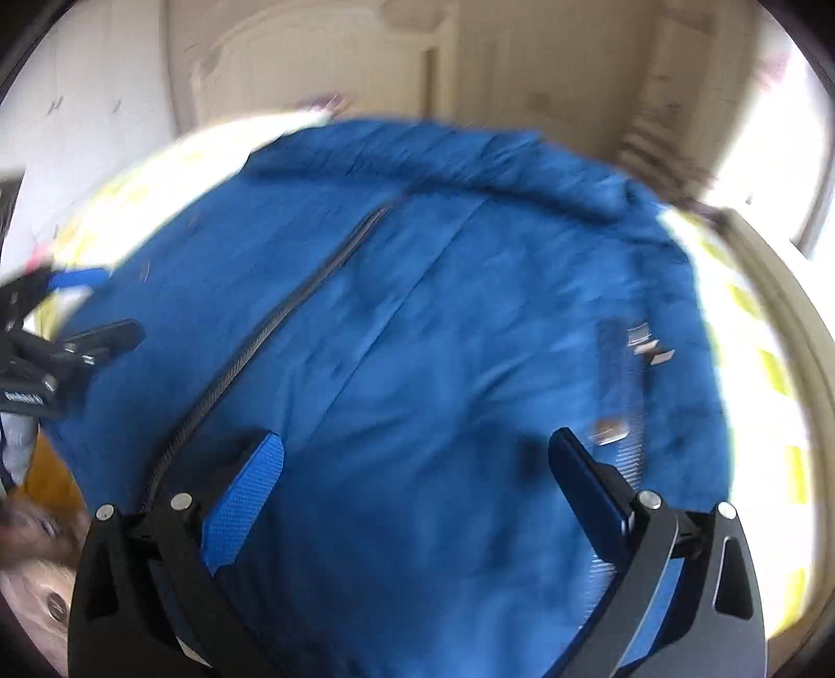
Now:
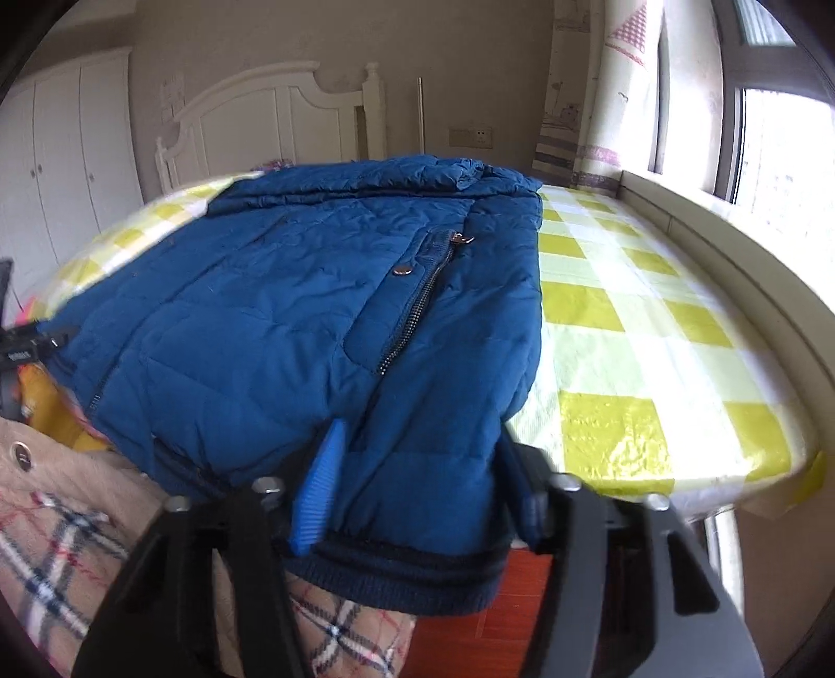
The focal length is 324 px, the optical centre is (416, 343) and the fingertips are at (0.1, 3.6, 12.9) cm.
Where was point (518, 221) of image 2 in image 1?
[693, 301]
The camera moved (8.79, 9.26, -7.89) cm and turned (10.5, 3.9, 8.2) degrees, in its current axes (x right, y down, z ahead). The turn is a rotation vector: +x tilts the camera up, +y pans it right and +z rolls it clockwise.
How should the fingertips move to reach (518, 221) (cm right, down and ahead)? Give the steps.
Match in image 1: (693, 301)
Lens distortion: too large to triangulate
Estimated depth ≈ 25.8 cm
Right of the camera ≈ 8.8 cm
Down from the camera ≈ -10.7 cm
Offset = (right, down, depth) − fingertips = (8.8, -10.7, 25.8) − (0.1, 3.6, 12.9) = (8.7, -14.3, 12.9) cm
If I closed now, would that point be between the fingertips? no
